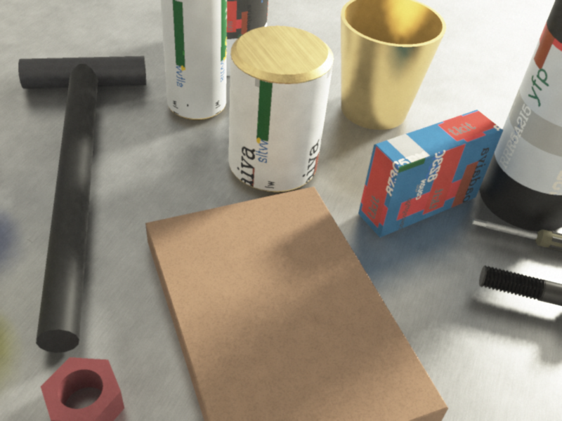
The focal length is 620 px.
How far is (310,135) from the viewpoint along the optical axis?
46.6 centimetres

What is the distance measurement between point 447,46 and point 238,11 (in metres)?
0.251

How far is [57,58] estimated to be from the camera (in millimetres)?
564

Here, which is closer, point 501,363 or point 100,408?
point 100,408

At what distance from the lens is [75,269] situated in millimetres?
402

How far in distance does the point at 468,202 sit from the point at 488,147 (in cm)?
5.7

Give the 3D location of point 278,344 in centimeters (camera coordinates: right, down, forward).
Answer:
(-0.1, 8.1, 37.4)

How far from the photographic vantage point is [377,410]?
0.348 meters

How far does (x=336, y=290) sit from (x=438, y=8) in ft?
1.557

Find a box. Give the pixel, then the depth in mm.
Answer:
(427, 171), 444 mm

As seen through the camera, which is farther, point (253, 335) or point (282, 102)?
point (282, 102)

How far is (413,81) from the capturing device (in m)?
0.528

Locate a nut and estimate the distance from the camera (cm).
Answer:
[79,379], 36.1 cm

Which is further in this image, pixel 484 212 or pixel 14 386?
pixel 484 212

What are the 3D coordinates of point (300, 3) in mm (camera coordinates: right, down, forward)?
(23, -242, 729)

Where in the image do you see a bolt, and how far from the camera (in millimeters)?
[521,285], 424 millimeters

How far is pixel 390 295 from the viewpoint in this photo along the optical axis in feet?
1.423

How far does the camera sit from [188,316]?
0.384 metres

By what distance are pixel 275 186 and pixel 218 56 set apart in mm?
123

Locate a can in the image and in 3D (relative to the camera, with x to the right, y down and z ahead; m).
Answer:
(277, 107), at (-0.002, -0.073, 0.436)

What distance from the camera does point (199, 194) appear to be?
19.33 inches
